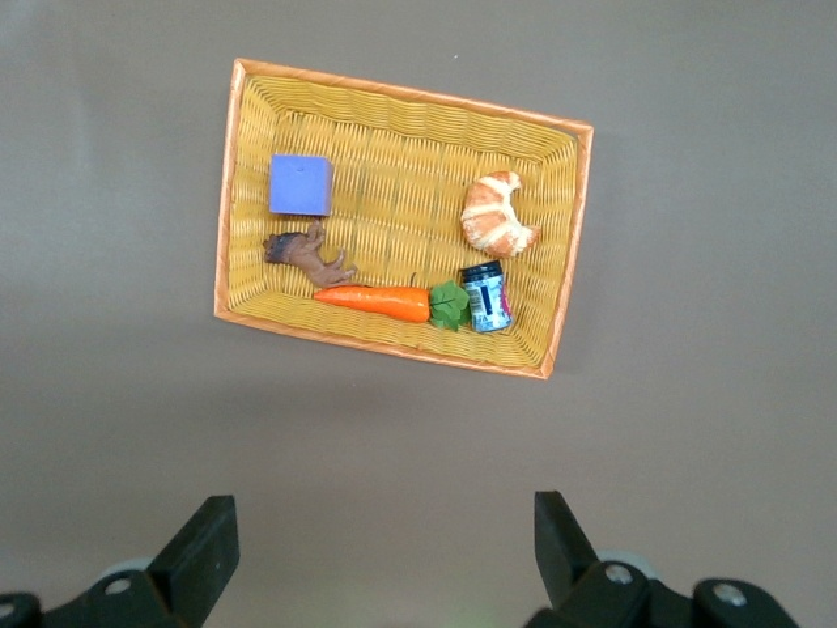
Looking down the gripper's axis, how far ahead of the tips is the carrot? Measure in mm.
441mm

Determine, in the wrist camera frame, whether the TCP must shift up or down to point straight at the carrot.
up

